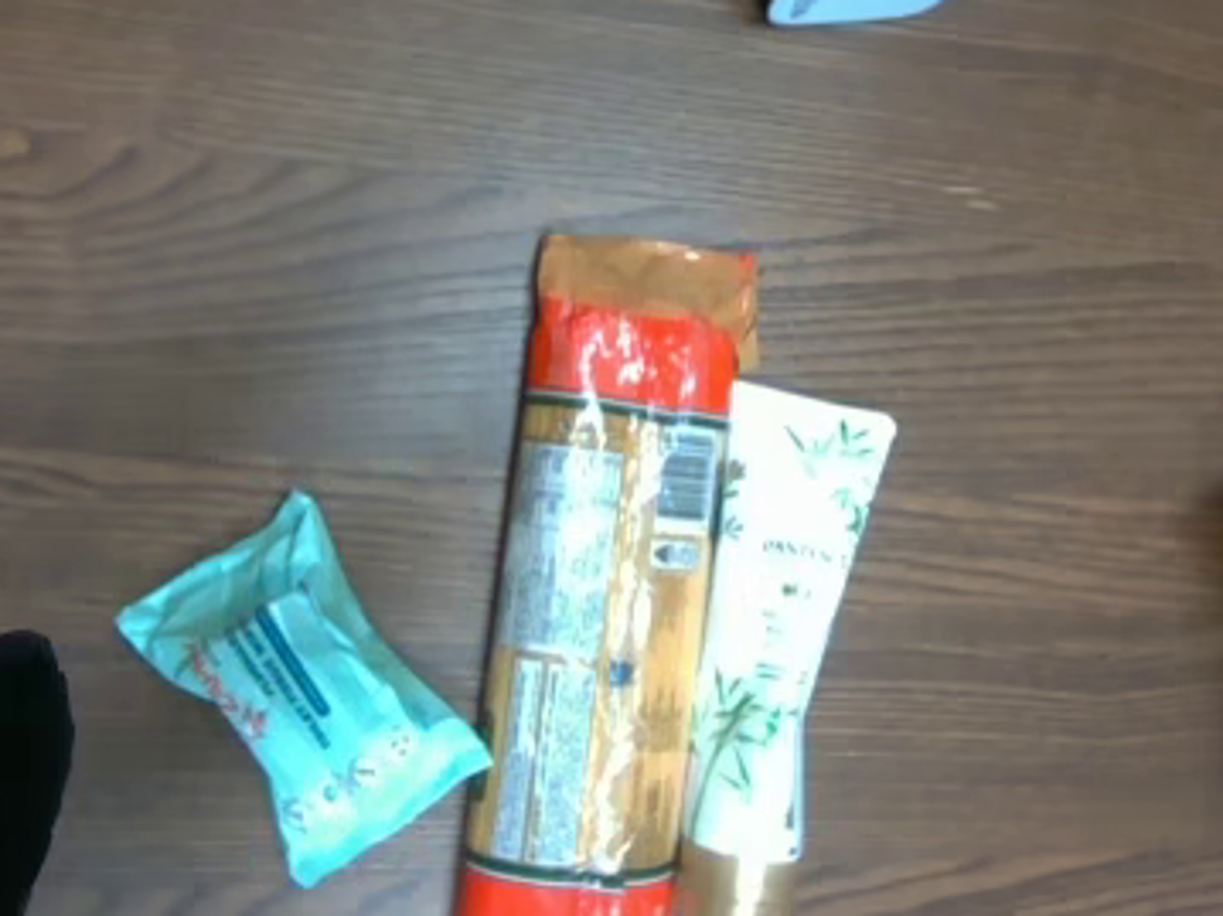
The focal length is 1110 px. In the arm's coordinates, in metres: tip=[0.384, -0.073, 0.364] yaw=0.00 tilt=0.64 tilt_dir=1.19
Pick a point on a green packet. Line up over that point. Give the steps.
Green packet: at (257, 631)
Where the gripper would land: (389, 499)
Offset right in the image ≈ -0.048 m
Offset up in the image ≈ -0.047 m
Image right, in the arm's axes = (cos(yaw), sin(yaw)) = (cos(0.00), sin(0.00)) = (1.000, 0.000)
Image up, in the arm's axes = (-sin(yaw), cos(yaw)) = (0.000, 1.000)
Move = offset right × image right + offset up × image up = -0.048 × (1.000, 0.000) + (-0.047) × (0.000, 1.000) = (-0.048, -0.047) m
Target = tip + move = (0.384, -0.073) + (-0.048, -0.047) = (0.336, -0.120) m
Length of the move = √((-0.048)² + (-0.047)²) = 0.067 m
Already lined up (within 0.02 m)? 0.067 ≥ 0.02, so no
